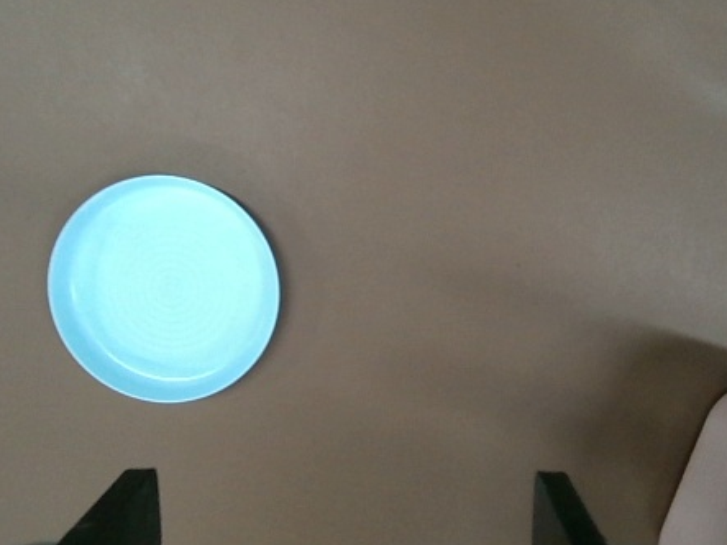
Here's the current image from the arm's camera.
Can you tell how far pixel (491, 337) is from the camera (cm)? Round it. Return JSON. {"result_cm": 54}
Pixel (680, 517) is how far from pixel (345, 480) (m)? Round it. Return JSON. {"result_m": 0.28}
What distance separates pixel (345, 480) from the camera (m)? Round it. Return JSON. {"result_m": 0.55}
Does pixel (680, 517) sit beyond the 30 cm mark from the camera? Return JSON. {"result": true}
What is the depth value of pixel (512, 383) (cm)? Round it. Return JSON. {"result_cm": 54}
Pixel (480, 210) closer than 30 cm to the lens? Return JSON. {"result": false}
